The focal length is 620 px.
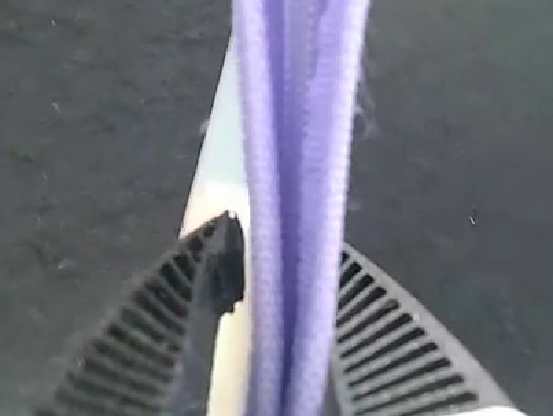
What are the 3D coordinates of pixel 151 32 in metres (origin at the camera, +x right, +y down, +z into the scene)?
(-0.066, -0.093, 0.325)

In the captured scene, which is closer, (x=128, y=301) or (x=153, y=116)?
(x=128, y=301)

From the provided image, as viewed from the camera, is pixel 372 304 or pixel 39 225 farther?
pixel 39 225

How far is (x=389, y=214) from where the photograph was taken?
29.6 cm

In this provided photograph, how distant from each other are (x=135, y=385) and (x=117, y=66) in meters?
0.245

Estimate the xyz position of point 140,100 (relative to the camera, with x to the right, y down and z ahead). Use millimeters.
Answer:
(-66, -52, 304)

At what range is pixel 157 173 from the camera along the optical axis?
0.287 meters

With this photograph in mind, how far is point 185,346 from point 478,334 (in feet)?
0.669

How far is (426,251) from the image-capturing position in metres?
0.289

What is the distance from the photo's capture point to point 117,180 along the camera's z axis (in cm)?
28.3

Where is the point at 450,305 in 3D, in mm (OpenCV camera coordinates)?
(78, 43, 279)

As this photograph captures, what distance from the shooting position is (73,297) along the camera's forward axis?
257mm

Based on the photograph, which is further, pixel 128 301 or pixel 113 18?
pixel 113 18

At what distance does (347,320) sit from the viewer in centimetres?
10.6

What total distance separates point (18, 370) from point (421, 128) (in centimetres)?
21.5

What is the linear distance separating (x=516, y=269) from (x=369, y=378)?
0.727ft

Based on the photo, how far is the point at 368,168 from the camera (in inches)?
12.04

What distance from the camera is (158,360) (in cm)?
9.8

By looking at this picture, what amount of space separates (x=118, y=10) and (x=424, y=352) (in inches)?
11.20

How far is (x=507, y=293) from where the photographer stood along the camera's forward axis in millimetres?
286

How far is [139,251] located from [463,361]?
195 mm
